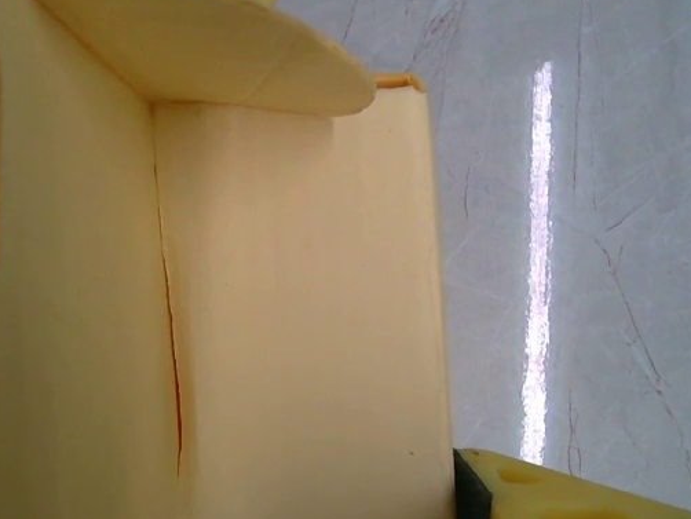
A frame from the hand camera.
For the point at column 392, row 296 and the point at column 2, row 123, whose distance to the camera is larger?
Answer: The point at column 392, row 296, by depth.
Is the point at column 253, row 464 at less than 6 inches from the camera?
Answer: Yep
I want to know how far the point at column 211, row 406 is from the camera.
Answer: The camera is 2.9 inches from the point at column 211, row 406.
which one is more distant the point at column 632, row 229 or the point at column 326, row 159
Answer: The point at column 632, row 229 lies farther out.
Give the depth of the point at column 164, row 504 relative to the camera.
Answer: About 2.6 inches.
What is the direct line distance between the point at column 2, row 123 and the point at column 253, row 464?
Answer: My estimate is 2.1 inches.
